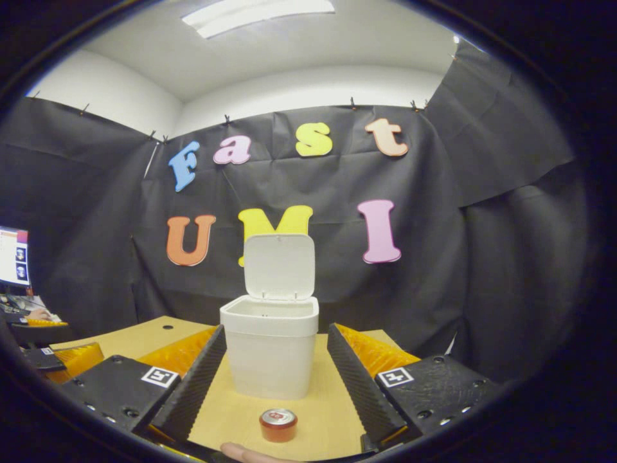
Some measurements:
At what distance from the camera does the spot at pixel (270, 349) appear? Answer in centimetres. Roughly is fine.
34cm
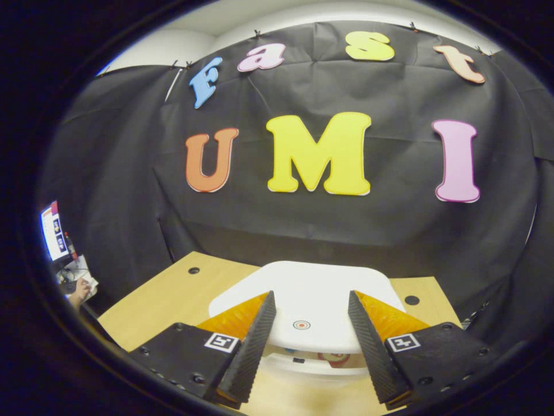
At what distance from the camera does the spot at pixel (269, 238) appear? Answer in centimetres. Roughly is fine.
71cm
